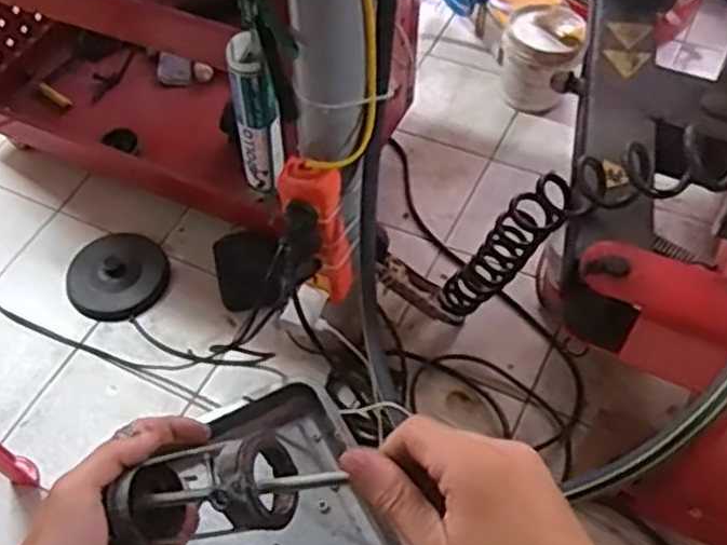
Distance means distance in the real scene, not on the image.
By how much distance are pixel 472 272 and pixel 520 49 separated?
48.5 centimetres

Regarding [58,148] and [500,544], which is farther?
[58,148]

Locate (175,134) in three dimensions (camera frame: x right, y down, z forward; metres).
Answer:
(-0.352, -0.258, 1.452)

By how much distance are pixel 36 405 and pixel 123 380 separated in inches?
5.62

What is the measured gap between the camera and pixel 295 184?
0.804 m

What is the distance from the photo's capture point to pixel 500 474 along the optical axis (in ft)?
1.082

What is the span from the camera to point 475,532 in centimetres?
32.1

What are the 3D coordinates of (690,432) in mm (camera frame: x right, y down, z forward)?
(218, 109, 556)

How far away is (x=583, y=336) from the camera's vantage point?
2.660 ft

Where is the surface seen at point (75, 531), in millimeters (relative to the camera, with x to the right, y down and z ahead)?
(-151, 136, 392)

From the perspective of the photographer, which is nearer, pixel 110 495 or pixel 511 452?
pixel 511 452

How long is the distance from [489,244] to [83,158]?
33.77 inches

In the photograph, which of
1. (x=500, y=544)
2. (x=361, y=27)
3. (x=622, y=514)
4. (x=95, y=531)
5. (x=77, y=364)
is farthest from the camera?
(x=77, y=364)

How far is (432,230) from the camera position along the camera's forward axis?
1.305m

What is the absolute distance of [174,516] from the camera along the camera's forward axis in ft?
1.454

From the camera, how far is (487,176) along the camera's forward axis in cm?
137.0

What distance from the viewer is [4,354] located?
117.0 cm

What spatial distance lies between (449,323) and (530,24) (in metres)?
0.577

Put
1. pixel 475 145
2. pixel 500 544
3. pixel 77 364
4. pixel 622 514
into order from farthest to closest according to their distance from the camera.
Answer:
1. pixel 475 145
2. pixel 77 364
3. pixel 622 514
4. pixel 500 544

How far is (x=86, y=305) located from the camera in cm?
120.0

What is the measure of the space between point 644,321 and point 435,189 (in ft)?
2.162

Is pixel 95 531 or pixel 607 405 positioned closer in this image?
pixel 95 531

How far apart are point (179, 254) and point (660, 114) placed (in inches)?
29.30
